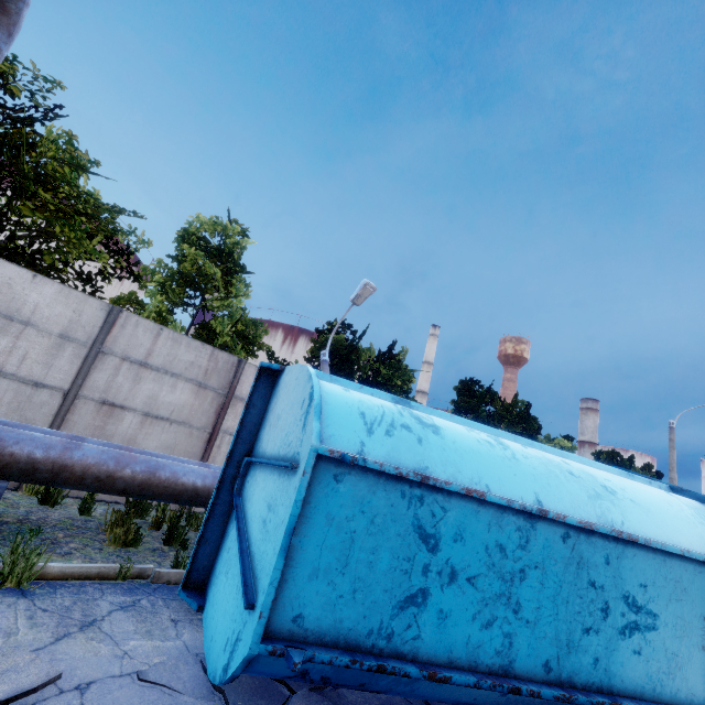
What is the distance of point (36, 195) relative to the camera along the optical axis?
845 cm

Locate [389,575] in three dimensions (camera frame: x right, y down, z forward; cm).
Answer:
(28, 171, 271)

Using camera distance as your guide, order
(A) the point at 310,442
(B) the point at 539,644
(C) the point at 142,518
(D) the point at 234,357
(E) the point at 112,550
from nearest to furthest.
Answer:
(A) the point at 310,442, (B) the point at 539,644, (E) the point at 112,550, (C) the point at 142,518, (D) the point at 234,357

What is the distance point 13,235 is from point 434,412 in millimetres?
11030

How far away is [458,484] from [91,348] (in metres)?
7.37

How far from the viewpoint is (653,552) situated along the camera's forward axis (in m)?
3.35

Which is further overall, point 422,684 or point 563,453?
point 563,453

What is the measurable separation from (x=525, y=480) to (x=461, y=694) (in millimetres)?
1781

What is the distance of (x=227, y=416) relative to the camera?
875 centimetres

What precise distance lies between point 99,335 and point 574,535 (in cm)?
831

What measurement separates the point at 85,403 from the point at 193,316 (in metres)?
7.90

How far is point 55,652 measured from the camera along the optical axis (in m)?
2.75

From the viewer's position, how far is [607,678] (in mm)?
3037

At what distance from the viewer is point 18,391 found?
6.33 m

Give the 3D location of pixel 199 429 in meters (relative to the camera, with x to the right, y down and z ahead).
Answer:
(-3.57, 1.79, 8.24)

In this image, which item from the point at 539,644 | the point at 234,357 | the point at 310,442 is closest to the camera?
the point at 310,442

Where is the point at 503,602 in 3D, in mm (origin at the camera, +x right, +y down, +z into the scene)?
(1248, 2056, 2904)

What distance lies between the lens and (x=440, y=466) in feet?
9.89

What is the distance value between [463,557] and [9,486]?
775 centimetres

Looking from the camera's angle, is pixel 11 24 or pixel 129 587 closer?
pixel 11 24

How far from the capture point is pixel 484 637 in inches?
111

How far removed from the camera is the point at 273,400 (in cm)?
434

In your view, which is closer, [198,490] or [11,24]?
[11,24]
